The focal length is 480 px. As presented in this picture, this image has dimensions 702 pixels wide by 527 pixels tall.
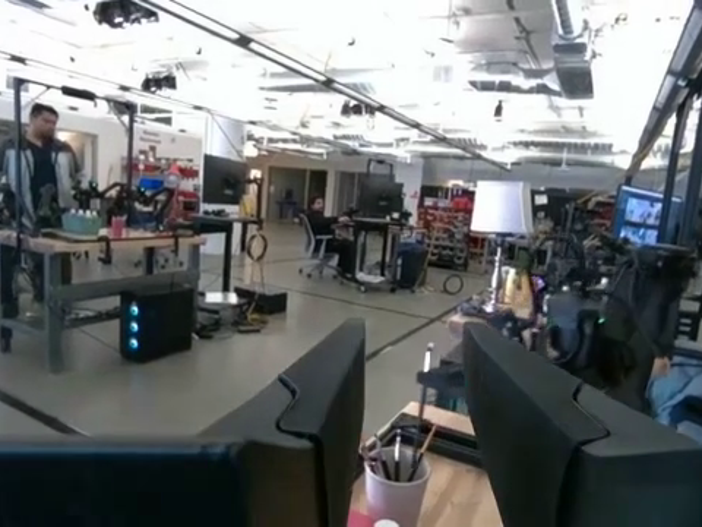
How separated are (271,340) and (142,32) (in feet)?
12.450

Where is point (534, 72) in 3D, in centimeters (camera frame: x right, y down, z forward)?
(205.3, -213.2, 518.8)

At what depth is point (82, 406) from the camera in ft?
9.097

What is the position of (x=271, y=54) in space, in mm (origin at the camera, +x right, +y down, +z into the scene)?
(-878, -2311, 5302)

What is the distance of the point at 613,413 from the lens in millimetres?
63

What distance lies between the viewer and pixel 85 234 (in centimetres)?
342.7

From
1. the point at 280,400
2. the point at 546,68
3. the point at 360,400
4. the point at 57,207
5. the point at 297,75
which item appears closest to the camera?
the point at 280,400

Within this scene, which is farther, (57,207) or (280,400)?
(57,207)

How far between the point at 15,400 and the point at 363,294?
3965mm

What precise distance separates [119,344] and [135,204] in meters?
1.143

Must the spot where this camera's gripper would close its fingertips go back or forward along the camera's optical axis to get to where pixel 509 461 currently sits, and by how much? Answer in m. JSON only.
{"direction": "back", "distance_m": 0.030}

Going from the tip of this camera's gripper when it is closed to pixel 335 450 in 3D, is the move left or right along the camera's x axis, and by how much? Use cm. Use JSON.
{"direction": "left", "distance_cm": 1.8}

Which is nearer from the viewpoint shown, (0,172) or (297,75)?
(0,172)

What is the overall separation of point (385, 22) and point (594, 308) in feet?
15.615

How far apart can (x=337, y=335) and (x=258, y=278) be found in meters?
5.741

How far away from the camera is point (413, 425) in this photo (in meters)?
0.895

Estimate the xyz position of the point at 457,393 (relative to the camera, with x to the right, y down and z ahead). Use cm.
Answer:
(13.2, 16.1, 58.3)

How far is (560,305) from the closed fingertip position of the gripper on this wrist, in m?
0.501

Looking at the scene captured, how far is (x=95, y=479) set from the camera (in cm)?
3.6

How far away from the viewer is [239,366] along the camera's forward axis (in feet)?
11.647

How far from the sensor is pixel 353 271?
6.486 meters

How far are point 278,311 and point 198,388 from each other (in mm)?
2003

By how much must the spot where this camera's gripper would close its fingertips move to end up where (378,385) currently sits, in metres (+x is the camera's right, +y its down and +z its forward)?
(0.180, 0.850, 3.257)

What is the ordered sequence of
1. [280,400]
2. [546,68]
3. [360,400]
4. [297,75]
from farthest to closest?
[297,75] > [546,68] > [360,400] > [280,400]

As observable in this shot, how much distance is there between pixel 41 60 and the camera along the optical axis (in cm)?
537.6

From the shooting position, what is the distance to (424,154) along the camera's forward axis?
631.3cm

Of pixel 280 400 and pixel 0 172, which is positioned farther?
pixel 0 172
